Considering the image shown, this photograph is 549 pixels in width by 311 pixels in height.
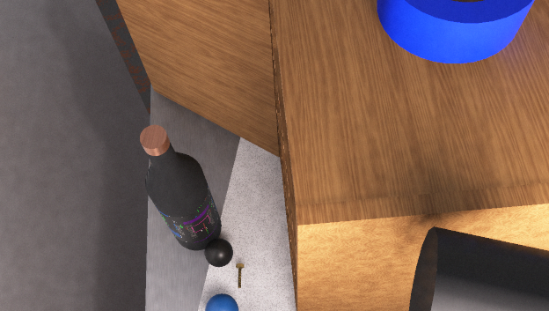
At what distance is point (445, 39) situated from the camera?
1.354 ft

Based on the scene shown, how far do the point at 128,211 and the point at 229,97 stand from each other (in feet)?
2.248

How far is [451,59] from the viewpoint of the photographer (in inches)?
17.01

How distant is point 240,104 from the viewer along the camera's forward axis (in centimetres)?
81.8

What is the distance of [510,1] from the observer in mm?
401

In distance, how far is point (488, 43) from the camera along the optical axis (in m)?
0.419

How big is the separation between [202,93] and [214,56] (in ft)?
0.438

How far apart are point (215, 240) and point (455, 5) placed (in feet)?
1.700

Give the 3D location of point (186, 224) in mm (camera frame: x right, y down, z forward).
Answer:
(-120, 93, 734)

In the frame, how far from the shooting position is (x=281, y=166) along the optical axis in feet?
2.942

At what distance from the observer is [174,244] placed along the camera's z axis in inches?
33.38

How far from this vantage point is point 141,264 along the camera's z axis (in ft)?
4.805

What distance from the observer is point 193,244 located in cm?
81.4

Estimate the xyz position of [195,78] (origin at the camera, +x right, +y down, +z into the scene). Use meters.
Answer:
(-0.121, -0.118, 0.831)

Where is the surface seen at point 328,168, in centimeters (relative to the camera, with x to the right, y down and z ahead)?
(3.9, 1.0, 40.0)
